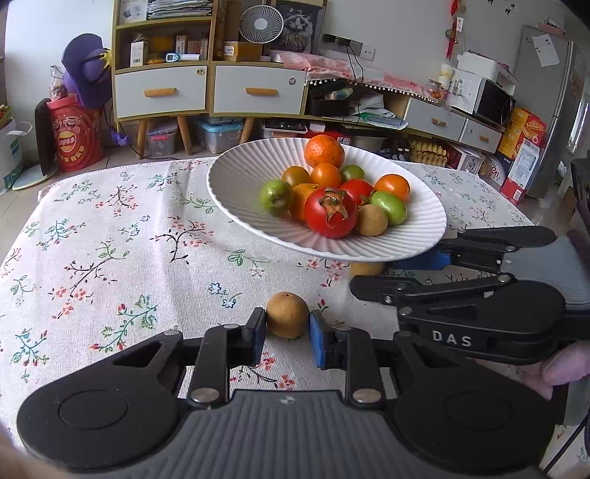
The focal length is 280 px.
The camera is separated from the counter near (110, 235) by 20 centimetres.
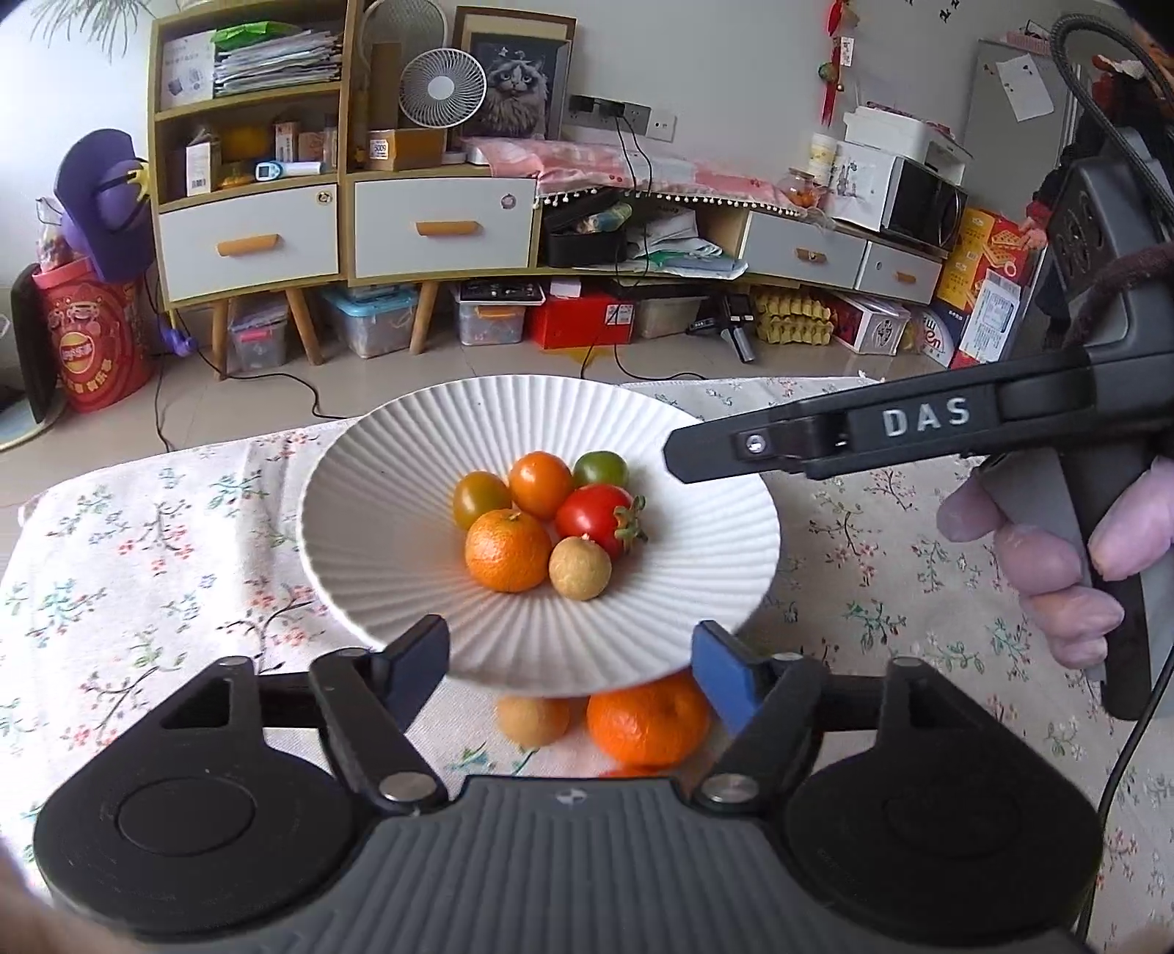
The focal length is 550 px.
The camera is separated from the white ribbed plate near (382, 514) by 23 centimetres.
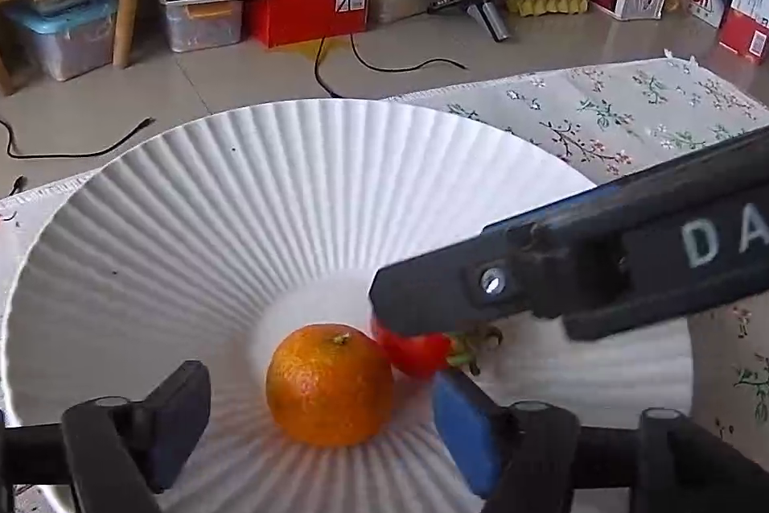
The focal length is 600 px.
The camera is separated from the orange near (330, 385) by 15 centimetres.
